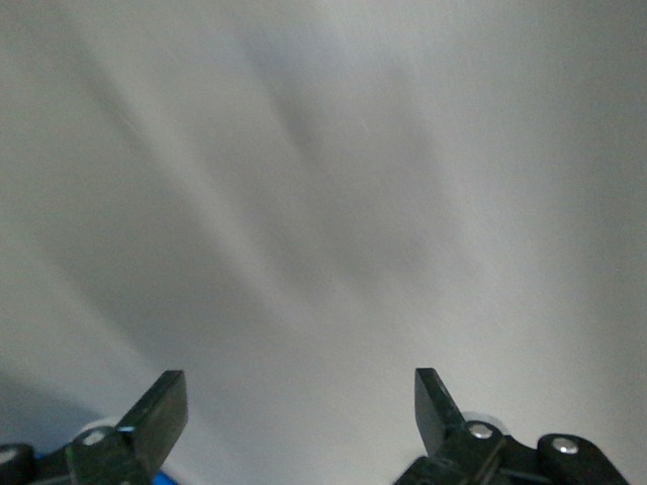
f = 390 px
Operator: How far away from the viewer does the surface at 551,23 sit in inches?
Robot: ~7.3 inches
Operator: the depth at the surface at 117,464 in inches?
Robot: ~3.5 inches
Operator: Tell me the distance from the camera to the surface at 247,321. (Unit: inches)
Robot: ~11.5 inches
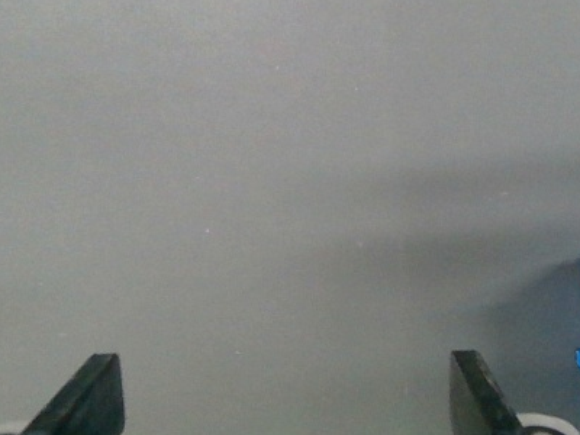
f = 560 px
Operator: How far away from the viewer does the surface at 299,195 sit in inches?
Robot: ~22.9 inches
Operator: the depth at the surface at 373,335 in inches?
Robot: ~24.6 inches
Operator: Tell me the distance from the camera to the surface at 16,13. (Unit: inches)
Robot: ~21.4 inches
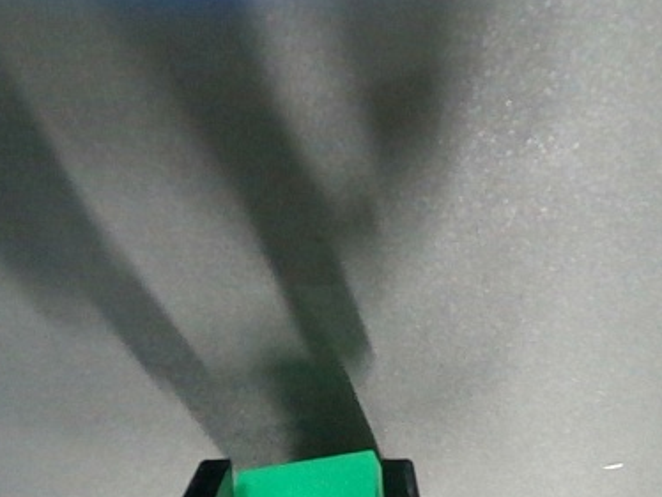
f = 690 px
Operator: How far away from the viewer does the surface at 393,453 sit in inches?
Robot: ~7.5 inches
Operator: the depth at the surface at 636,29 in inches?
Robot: ~4.3 inches
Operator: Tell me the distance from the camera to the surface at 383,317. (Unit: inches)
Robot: ~6.1 inches
